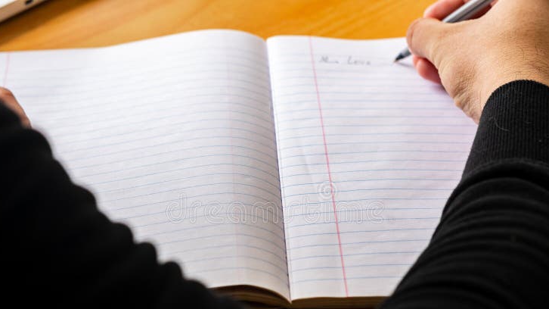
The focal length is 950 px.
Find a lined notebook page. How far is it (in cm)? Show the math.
Location: (361, 161)
Edge pixels: (354, 41), (365, 295)
Apparent size = sqrt((365 - 354)^2 + (295 - 41)^2) = 254 px
Physical size: about 15.0 cm
Distance = focal length * physical size / apparent size = 950 * 15.0 / 254 = 56.1 cm
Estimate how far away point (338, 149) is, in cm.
56.8
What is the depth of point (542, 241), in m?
0.417
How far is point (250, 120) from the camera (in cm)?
58.0
